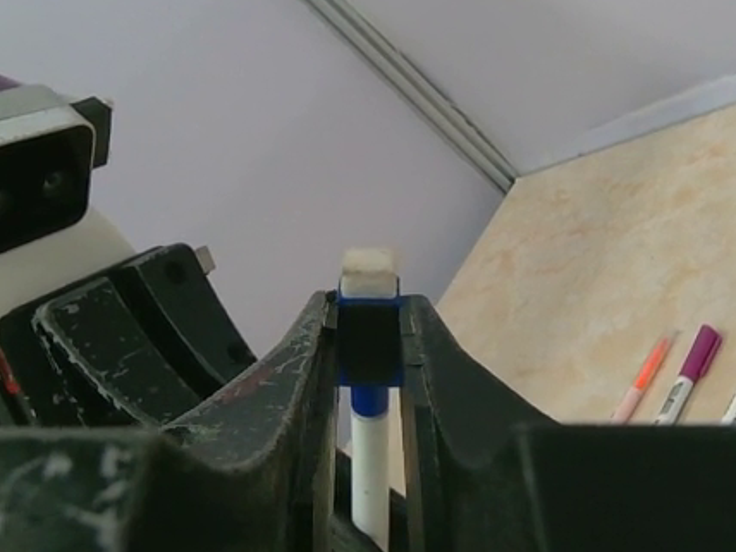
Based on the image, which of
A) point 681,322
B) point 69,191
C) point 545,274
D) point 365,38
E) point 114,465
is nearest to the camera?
point 114,465

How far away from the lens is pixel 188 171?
2.641ft

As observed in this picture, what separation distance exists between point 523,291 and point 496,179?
0.311 metres

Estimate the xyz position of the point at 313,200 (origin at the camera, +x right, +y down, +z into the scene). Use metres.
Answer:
(-0.069, -0.098, 0.865)

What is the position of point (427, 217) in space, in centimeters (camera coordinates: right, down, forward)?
(8.2, -8.2, 92.8)

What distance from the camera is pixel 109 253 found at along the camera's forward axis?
0.224 m

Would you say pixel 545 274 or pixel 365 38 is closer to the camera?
pixel 545 274

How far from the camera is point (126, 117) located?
781 millimetres

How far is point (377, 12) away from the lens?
87.2 centimetres

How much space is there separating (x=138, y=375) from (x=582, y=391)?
16.02 inches

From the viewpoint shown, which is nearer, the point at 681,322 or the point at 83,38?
the point at 681,322

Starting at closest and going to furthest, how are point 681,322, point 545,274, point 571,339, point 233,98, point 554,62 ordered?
point 681,322 → point 571,339 → point 545,274 → point 554,62 → point 233,98

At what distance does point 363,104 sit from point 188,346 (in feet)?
2.451

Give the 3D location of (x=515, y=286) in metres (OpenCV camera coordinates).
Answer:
(0.158, 0.010, 0.721)

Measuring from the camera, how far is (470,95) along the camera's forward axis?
90.3 centimetres

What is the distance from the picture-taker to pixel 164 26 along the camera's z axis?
80.6 cm

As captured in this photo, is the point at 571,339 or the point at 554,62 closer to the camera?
the point at 571,339

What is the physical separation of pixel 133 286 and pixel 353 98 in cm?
73.4

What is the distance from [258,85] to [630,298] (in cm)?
53.2

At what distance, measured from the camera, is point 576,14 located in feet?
2.263

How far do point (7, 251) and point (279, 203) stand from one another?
0.646 meters

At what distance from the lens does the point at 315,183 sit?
867 mm

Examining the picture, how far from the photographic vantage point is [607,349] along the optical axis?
0.530 meters
